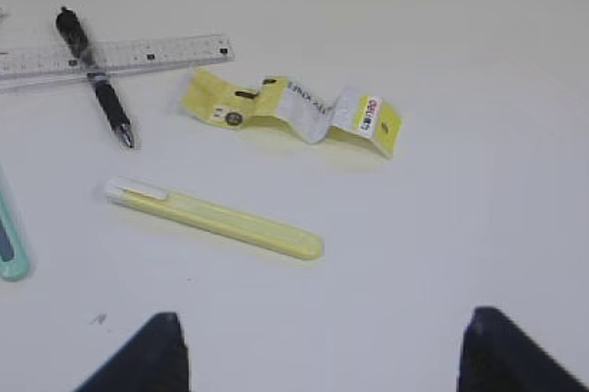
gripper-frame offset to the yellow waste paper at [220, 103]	Left by 0.059 m, down by 0.069 m, forward by 0.340 m
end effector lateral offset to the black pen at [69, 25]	Left by 0.167 m
